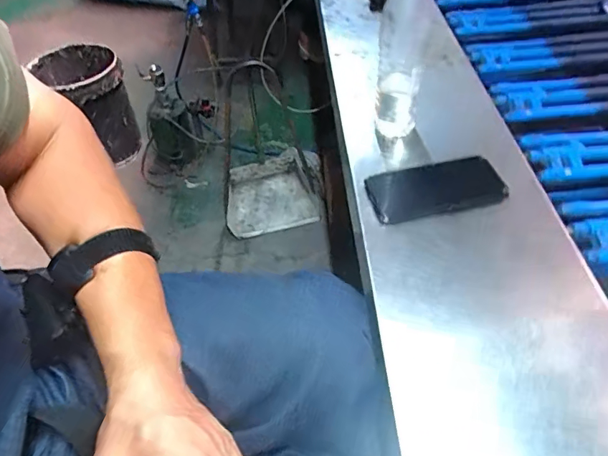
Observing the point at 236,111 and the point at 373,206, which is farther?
the point at 236,111

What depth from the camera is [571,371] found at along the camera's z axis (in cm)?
42.3

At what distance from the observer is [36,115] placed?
34.2 cm

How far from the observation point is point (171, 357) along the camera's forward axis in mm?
341

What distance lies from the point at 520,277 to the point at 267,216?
1339 millimetres

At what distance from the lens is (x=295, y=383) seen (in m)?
0.381

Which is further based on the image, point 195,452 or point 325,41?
point 325,41

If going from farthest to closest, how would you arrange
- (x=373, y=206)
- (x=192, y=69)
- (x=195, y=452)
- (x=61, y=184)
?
(x=192, y=69), (x=373, y=206), (x=61, y=184), (x=195, y=452)

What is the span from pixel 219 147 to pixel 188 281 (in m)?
1.408

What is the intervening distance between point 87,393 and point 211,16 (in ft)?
8.047

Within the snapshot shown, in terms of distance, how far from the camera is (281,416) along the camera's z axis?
383 millimetres

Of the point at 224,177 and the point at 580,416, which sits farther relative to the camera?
the point at 224,177

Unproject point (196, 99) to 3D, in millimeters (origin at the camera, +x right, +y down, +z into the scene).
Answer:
(-438, -522, 1849)

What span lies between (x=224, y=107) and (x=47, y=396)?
1588mm

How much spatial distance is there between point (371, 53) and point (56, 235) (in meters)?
0.681

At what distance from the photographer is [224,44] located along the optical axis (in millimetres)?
2542

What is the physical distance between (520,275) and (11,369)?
1.533 feet

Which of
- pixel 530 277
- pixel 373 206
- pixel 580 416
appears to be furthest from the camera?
pixel 373 206

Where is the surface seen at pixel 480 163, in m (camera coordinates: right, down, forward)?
(0.236, -0.087, 0.610)

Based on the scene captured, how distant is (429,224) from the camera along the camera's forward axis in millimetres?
558

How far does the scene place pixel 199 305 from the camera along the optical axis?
0.424 m

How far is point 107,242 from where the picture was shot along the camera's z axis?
362 mm

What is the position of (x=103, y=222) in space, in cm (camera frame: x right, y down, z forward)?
(-15.9, -0.4, 36.2)
